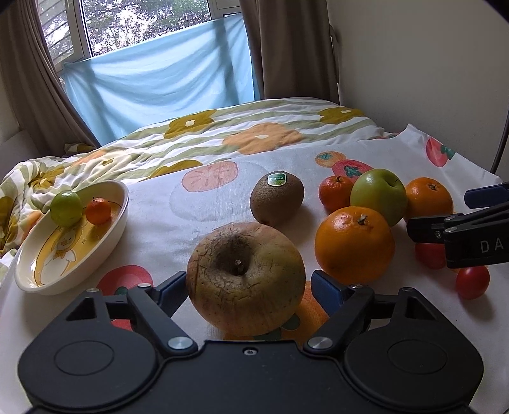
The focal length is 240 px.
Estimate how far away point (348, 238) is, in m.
0.144
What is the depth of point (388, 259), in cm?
14.3
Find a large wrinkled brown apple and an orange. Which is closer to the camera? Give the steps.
Large wrinkled brown apple: pixel (246, 273), depth ≈ 11.7 cm
Orange: pixel (354, 242), depth ≈ 14.1 cm
Comparison: 11.7 < 14.1
Closer: large wrinkled brown apple
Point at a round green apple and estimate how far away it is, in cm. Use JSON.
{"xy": [379, 190], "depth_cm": 16.9}
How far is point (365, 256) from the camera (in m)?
0.139
